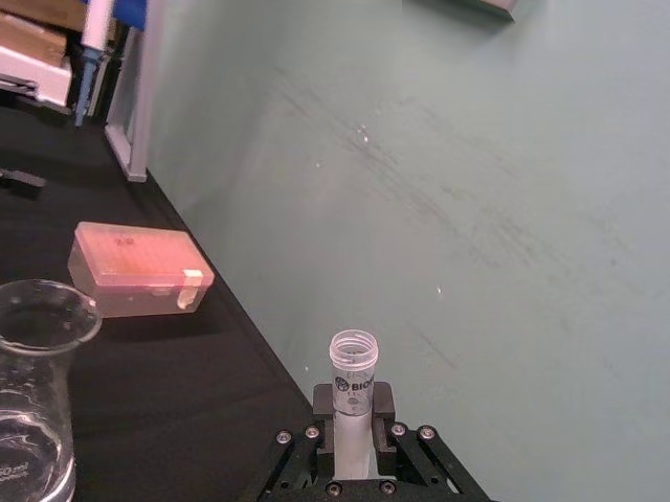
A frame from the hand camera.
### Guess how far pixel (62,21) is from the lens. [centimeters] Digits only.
141.9

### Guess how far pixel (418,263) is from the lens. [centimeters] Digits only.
74.1

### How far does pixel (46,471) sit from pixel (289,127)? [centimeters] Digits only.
84.1

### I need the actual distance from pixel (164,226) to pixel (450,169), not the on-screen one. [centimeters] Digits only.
46.6

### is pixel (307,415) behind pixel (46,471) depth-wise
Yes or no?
yes

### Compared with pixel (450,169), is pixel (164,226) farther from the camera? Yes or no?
no

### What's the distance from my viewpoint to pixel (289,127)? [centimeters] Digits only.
94.9

